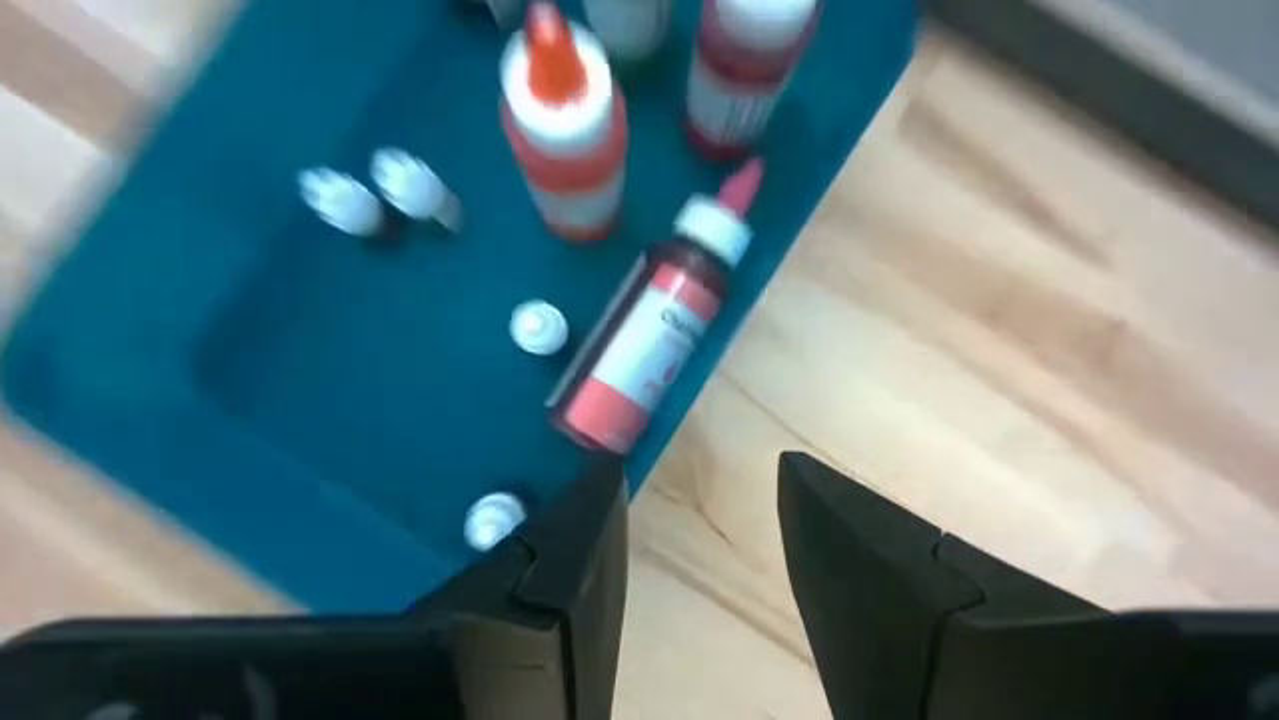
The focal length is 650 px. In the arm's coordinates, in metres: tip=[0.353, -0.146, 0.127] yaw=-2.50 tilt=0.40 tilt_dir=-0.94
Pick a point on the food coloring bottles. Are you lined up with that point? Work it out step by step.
Food coloring bottles: at (644, 345)
Spot straight below the gripper: (673, 433)
Error right in the picture ≈ -0.010 m
Error up in the picture ≈ 0.029 m
Picture right, in the arm's axes = (cos(yaw), sin(yaw)) = (cos(-2.50), sin(-2.50)) = (-0.801, -0.598)
Picture up, in the arm's axes = (-sin(yaw), cos(yaw)) = (0.598, -0.801)
Move = error right × picture right + error up × picture up = -0.010 × (-0.801, -0.598) + 0.029 × (0.598, -0.801) = (0.025, -0.017) m
New position = tip + move = (0.353, -0.146) + (0.025, -0.017) = (0.378, -0.163) m
Distance to move = √(0.025² + (-0.017)²) = 0.030 m
Lined up (within 0.02 m)? 0.030 ≥ 0.02, so no
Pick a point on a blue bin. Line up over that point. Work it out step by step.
Blue bin: at (262, 343)
Spot straight below the gripper: (673, 433)
Error right in the picture ≈ -0.157 m
Error up in the picture ≈ 0.032 m
Picture right, in the arm's axes = (cos(yaw), sin(yaw)) = (cos(-2.50), sin(-2.50)) = (-0.801, -0.598)
Picture up, in the arm's axes = (-sin(yaw), cos(yaw)) = (0.598, -0.801)
Move = error right × picture right + error up × picture up = -0.157 × (-0.801, -0.598) + 0.032 × (0.598, -0.801) = (0.145, 0.068) m
New position = tip + move = (0.353, -0.146) + (0.145, 0.068) = (0.498, -0.078) m
Distance to move = √(0.145² + 0.068²) = 0.160 m
Lined up before the move (within 0.02 m)? 0.160 ≥ 0.02, so no
